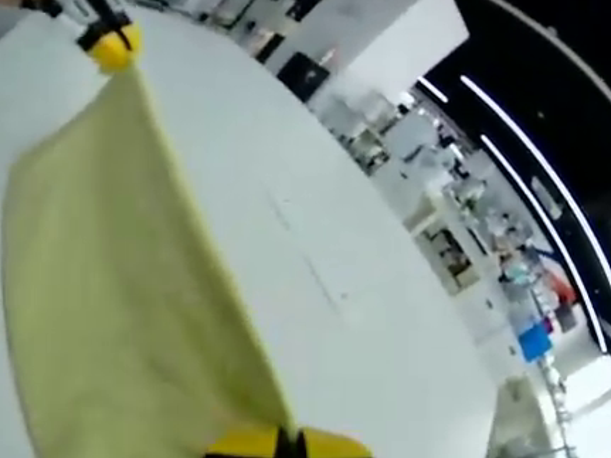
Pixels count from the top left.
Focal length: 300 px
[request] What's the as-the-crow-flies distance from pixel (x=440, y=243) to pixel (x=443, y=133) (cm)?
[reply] 184.0 centimeters
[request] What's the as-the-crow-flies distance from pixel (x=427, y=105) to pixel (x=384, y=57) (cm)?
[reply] 430.2 centimeters
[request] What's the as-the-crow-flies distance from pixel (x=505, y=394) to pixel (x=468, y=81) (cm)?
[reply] 451.2 centimeters
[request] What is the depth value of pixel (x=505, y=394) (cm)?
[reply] 255.6 centimeters
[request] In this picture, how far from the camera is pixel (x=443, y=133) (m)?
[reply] 4.486 meters
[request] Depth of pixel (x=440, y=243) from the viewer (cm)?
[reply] 452.0 centimeters
